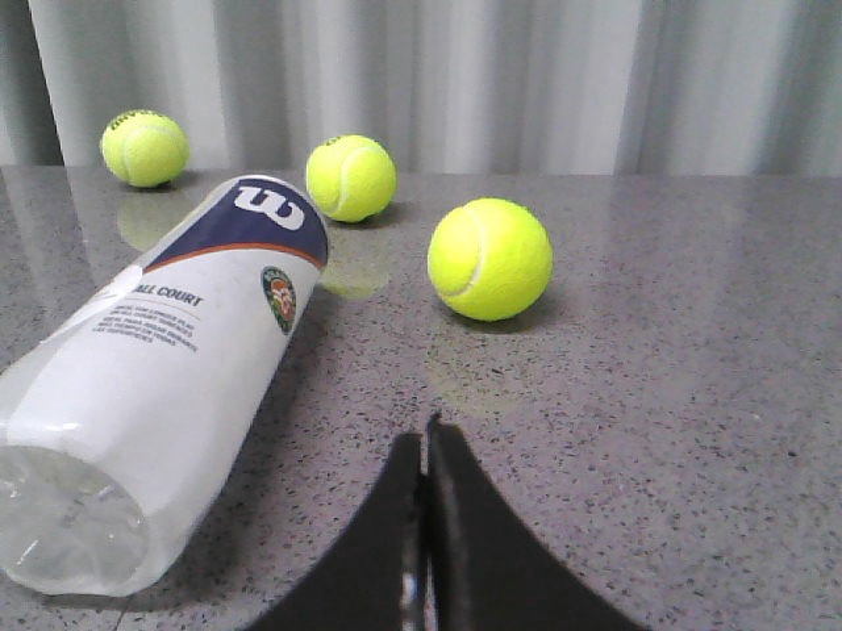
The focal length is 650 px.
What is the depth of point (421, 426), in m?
0.28
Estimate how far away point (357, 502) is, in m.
0.24
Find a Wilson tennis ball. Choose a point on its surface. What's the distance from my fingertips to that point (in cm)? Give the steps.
Where the fingertips would meet: at (433, 478), depth: about 11.7 cm
Wilson tennis ball: at (145, 147), depth: about 53.5 cm
Forward = object depth - fingertip depth = 53.5 - 11.7 = 41.8 cm
Right of the fingertips: about -22.6 cm
Down from the fingertips: about -15.7 cm
Straight-line distance = sqrt(forward^2 + right^2 + down^2) = sqrt(41.8^2 + (-22.6)^2 + (-15.7)^2) = 50.0 cm
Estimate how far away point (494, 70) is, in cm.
60.8
